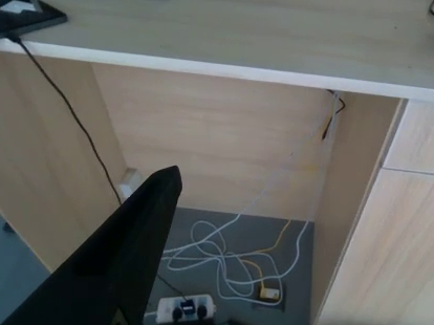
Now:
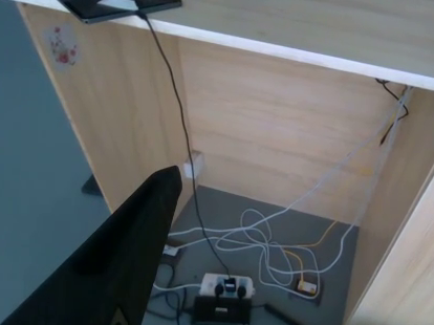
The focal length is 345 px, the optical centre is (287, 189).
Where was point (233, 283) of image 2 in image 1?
[191, 305]
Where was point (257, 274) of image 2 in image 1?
[215, 289]
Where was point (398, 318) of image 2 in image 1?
[363, 313]
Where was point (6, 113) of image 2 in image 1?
out of view
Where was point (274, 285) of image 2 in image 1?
[235, 298]
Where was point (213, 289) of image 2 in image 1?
[170, 315]
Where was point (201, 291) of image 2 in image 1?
[158, 320]
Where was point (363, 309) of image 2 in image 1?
[328, 309]
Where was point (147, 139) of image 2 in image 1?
[67, 168]
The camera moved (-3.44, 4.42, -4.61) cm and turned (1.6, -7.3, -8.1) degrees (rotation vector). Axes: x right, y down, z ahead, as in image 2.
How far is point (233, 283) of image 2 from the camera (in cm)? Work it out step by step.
Match in image 1: (191, 305)
Lens distortion: small
Corrected for the turn = (191, 305) rotated by (-1.6, 7.3, 8.1) degrees = (221, 301)
Parallax in y = 301 - 283 = 18 px
Pixels from centre = 301 - 189 = 112 px
Depth = (focal length · move down - pixels from centre · move ahead) / parallax = (345 · 4.42 - 112 · (-4.61)) / 18 = (1524.9 - (-516.32)) / 18 = 2041.22 / 18 = 113.4 cm
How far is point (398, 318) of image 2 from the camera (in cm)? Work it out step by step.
Match in image 1: (363, 313)
Lens distortion: small
Corrected for the turn = (363, 313) rotated by (-1.6, 7.3, 8.1) degrees = (392, 342)
Parallax in y = 342 - 318 = 24 px
Pixels from centre = 342 - 189 = 153 px
Depth = (focal length · move down - pixels from centre · move ahead) / parallax = (345 · 4.42 - 153 · (-4.61)) / 24 = (1524.9 - (-705.33)) / 24 = 2230.23 / 24 = 92.9 cm
